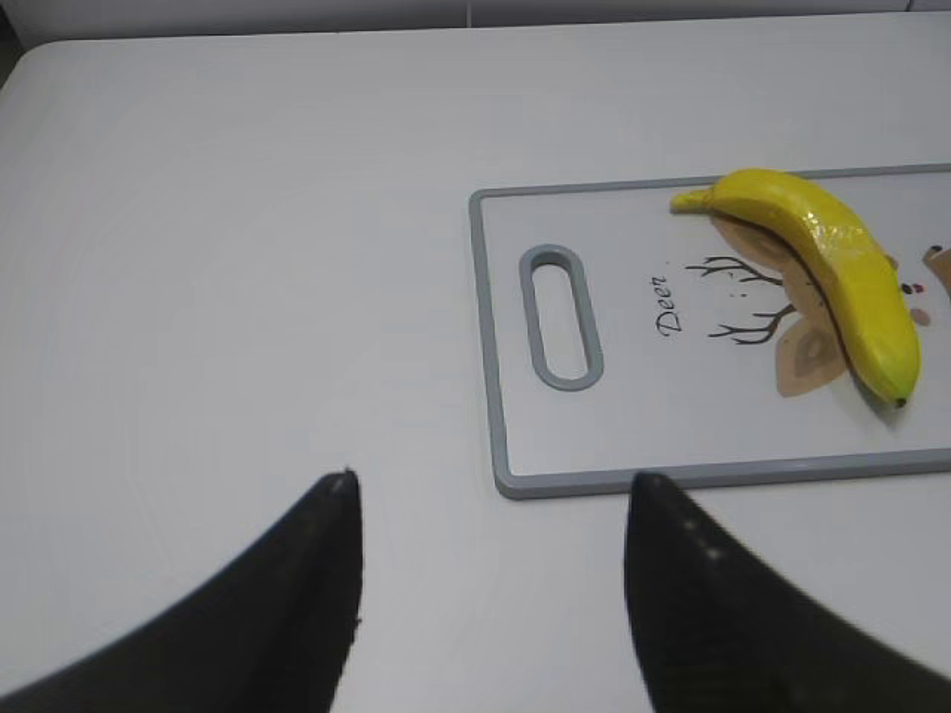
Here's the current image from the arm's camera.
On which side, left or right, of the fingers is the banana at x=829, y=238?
right

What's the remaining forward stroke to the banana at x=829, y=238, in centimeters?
32.5

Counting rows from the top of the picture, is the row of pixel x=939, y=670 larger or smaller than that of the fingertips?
Larger.

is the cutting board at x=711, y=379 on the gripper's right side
Yes.

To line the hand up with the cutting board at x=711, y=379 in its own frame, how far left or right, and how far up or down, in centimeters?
right by 12.5 and down by 9.3

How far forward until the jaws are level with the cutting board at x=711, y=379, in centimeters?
27.2

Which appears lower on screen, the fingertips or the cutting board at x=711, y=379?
The fingertips.

